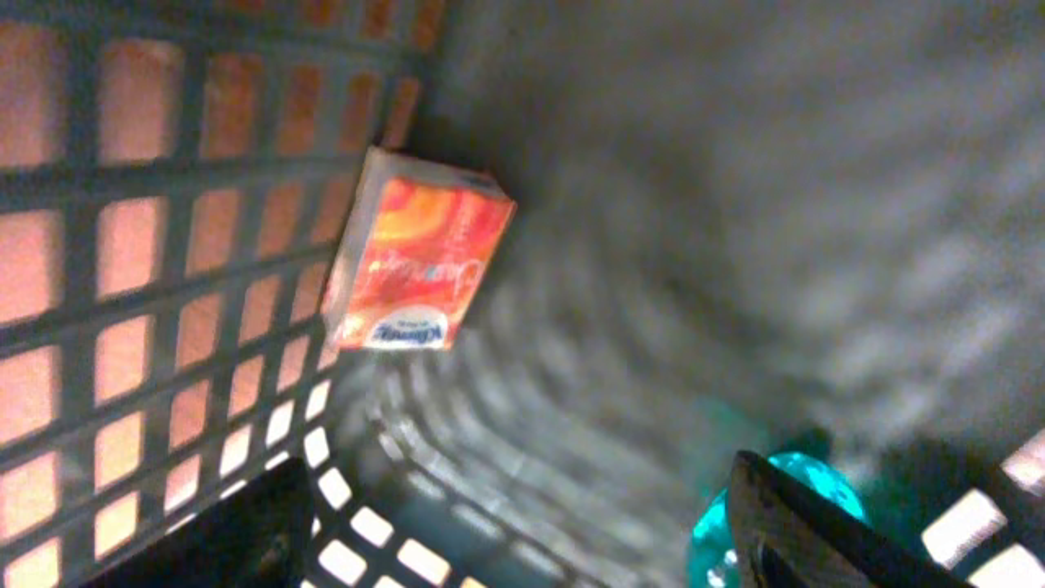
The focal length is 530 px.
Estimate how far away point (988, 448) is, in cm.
17.7
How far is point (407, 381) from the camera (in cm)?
26.1
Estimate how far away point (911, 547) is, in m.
0.190
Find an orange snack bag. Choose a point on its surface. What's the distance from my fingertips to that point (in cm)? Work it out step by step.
Where the fingertips would meet: at (517, 482), depth ≈ 9.5 cm
Orange snack bag: at (430, 218), depth ≈ 18.4 cm
Ahead = object depth − fingertip depth = 18.4 − 9.5 = 8.9 cm
Right of the fingertips ≈ -3.1 cm
Down from the fingertips ≈ -6.0 cm
Straight-line distance = √(ahead² + right² + down²) = √(8.9² + (-3.1)² + (-6.0)²) = 11.2 cm
